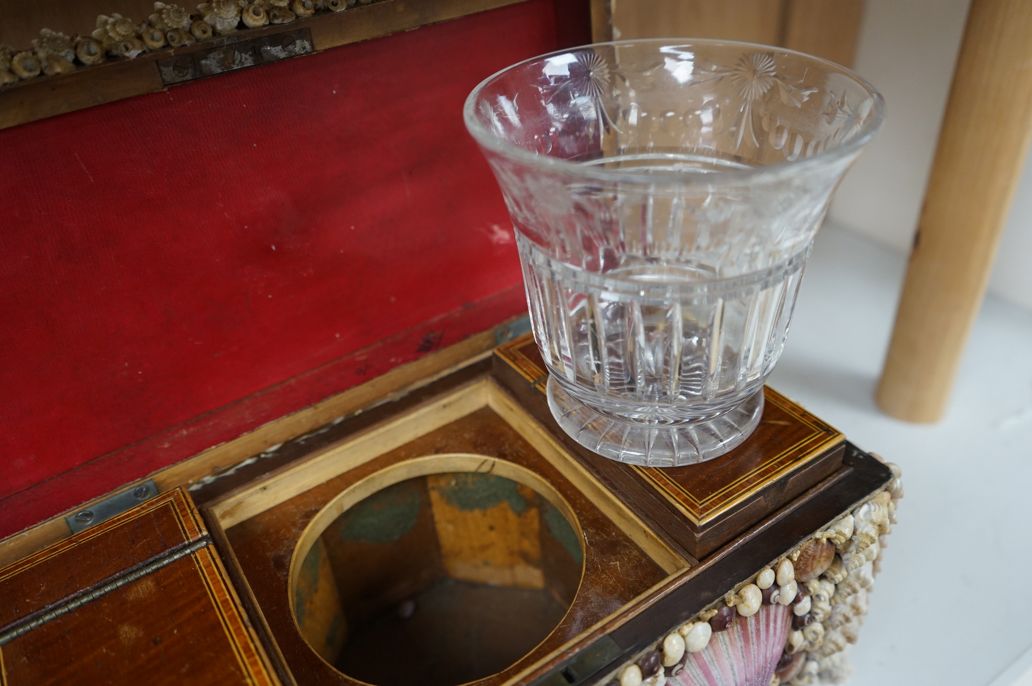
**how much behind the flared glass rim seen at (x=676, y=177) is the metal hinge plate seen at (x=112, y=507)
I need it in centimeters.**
10 cm

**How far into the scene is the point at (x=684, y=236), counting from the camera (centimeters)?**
33 cm

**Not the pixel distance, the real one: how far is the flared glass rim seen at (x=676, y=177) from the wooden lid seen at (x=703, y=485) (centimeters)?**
11 cm

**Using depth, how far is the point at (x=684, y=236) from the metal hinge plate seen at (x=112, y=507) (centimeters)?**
22 cm

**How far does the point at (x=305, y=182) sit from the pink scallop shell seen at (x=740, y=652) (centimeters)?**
22 cm

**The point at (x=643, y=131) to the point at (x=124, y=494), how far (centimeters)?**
22 cm

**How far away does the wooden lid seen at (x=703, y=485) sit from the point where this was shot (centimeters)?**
37 cm

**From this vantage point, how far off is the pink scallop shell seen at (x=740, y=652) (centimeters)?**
38 cm

